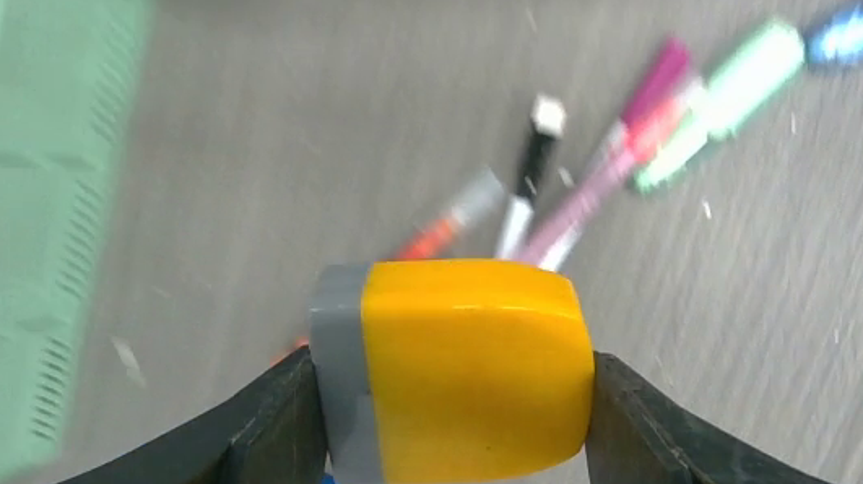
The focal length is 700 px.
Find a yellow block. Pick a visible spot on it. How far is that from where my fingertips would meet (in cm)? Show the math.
Where the fingertips would meet: pixel (449, 359), depth ≈ 14.9 cm
Yellow block: pixel (477, 337), depth ≈ 12.8 cm
Forward = object depth - fingertip depth = 12.8 - 14.9 = -2.1 cm
Right of the fingertips ≈ 0.5 cm
Down from the fingertips ≈ -0.7 cm
Distance = √(forward² + right² + down²) = √((-2.1)² + 0.5² + (-0.7)²) = 2.3 cm
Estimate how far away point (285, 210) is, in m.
0.338
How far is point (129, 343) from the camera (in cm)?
36.1
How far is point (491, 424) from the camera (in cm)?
13.6
